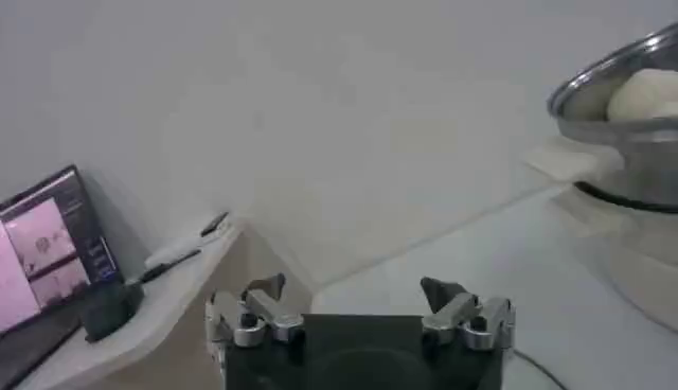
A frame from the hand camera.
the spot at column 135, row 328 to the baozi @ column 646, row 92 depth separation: 6.9 cm.
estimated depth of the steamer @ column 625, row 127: 25.2 cm.
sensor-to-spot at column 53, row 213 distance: 69.2 cm.
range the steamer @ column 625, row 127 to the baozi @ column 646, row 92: 15.1 cm.
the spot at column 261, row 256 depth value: 72.8 cm.
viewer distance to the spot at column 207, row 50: 60.9 cm.
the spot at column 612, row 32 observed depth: 55.4 cm.
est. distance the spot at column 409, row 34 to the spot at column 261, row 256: 50.7 cm.
